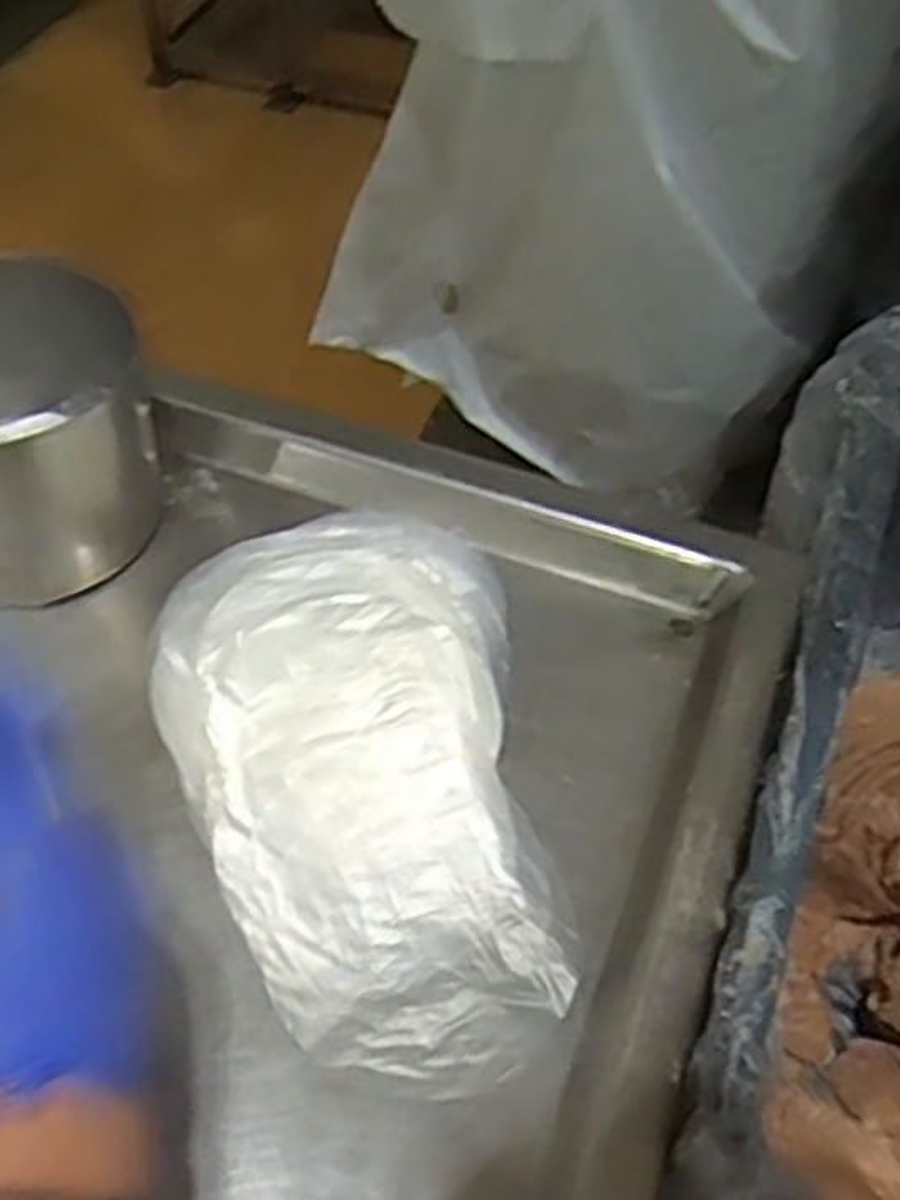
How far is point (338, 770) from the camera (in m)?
0.48
